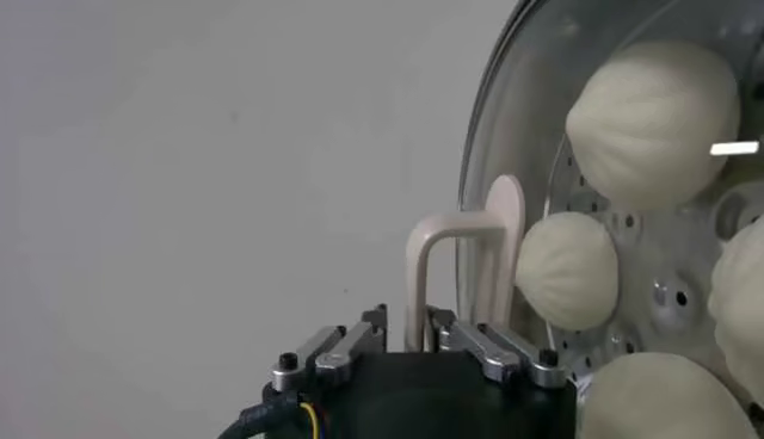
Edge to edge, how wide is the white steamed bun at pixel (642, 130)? 0.067 m
